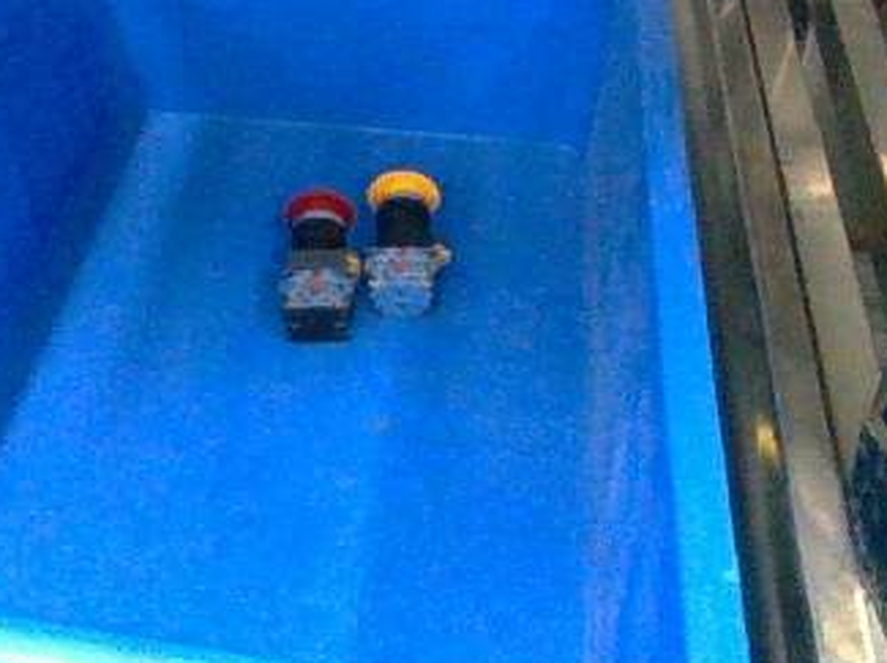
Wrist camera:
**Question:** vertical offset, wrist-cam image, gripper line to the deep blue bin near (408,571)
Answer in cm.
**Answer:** The gripper's vertical error to the deep blue bin near (408,571), expressed in its own frame, is 30.9 cm down.

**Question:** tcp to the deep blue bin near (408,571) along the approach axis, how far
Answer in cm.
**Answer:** The deep blue bin near (408,571) lies ahead of the gripper tips, along the gripper axis, by 24.8 cm.

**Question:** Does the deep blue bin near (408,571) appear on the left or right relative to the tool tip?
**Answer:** Relative to my fingers, the deep blue bin near (408,571) is on my right.

